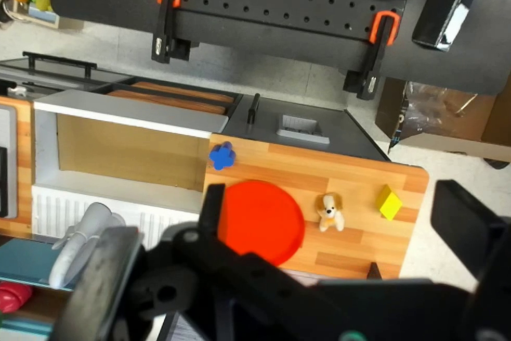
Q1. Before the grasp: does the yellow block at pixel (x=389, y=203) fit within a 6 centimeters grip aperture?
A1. Yes.

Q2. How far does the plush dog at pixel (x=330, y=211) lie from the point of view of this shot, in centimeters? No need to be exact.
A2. 67

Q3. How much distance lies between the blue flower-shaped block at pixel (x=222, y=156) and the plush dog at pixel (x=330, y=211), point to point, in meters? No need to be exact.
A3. 0.21

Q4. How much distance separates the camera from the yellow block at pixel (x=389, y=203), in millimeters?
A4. 647

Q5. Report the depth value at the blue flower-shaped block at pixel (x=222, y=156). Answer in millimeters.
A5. 648

